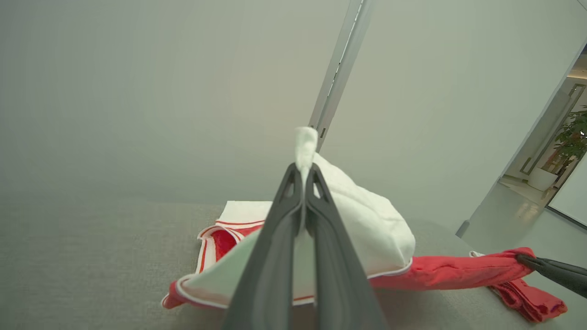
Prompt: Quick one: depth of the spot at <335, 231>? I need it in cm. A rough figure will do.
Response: 7 cm

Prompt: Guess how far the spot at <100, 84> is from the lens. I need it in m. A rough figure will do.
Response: 0.51 m

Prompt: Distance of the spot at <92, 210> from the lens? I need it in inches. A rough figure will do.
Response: 13 in

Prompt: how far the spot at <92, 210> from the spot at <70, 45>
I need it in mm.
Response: 406 mm

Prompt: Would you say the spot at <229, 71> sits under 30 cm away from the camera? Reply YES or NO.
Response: NO

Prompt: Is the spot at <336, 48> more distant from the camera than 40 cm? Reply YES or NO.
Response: YES

